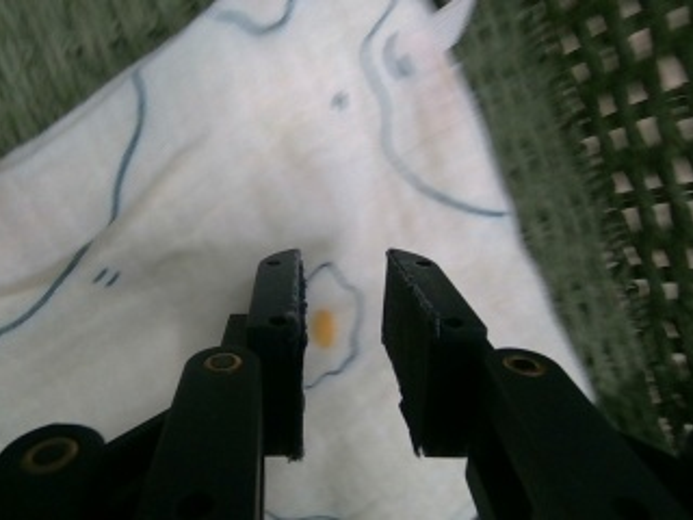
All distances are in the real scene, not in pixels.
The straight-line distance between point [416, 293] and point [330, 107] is 6cm.
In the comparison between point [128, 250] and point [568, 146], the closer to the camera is point [128, 250].
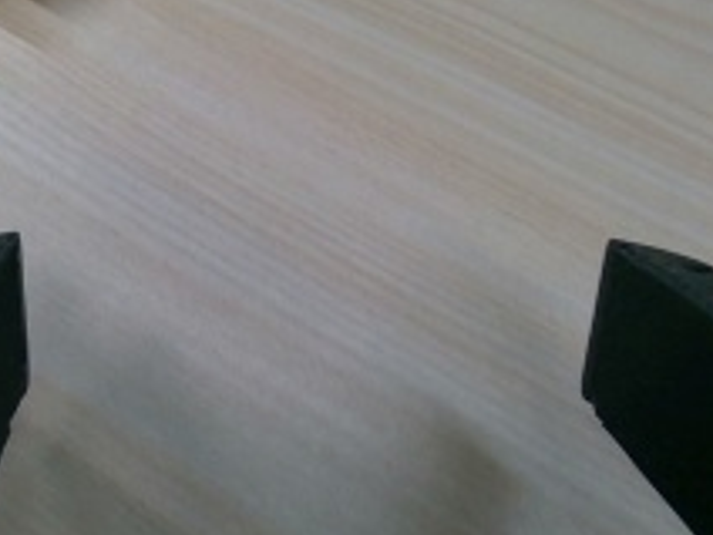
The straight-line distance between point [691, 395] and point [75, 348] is 8cm.
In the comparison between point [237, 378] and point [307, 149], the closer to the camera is point [237, 378].
